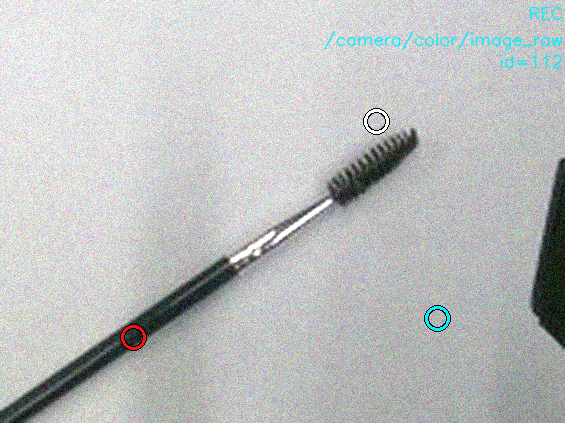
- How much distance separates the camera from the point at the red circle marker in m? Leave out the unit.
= 0.175
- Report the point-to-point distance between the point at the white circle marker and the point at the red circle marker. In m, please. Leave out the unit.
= 0.084
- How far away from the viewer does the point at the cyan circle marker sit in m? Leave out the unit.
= 0.184
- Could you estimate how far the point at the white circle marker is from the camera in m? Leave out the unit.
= 0.188
